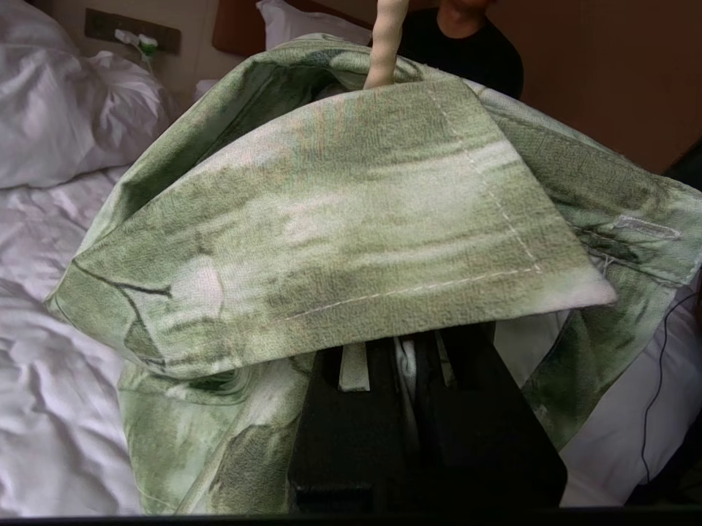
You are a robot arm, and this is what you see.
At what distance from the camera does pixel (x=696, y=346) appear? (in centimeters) 102.5 cm
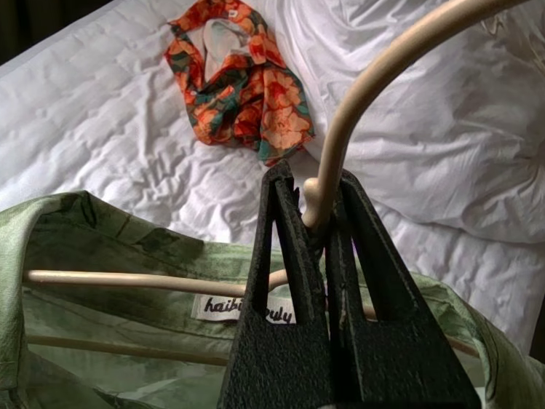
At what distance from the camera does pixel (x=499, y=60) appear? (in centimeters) 86.7 cm
